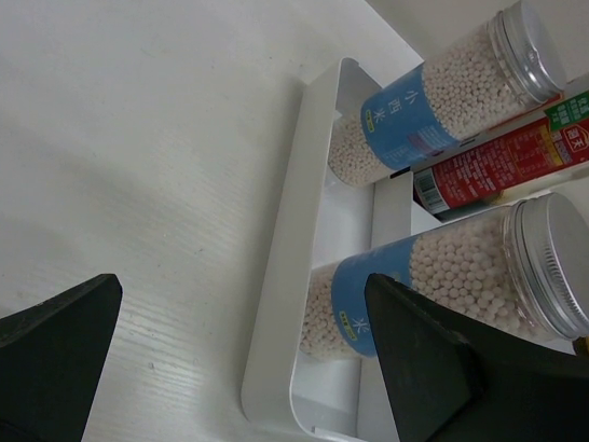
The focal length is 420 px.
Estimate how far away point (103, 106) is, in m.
0.230
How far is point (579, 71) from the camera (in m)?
0.516
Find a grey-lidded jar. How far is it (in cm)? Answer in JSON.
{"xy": [503, 69], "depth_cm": 23.3}
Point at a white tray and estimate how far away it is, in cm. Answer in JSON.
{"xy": [330, 403], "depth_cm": 26.1}
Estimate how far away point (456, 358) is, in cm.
8.2
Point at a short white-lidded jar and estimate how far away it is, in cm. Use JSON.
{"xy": [519, 267], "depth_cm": 15.7}
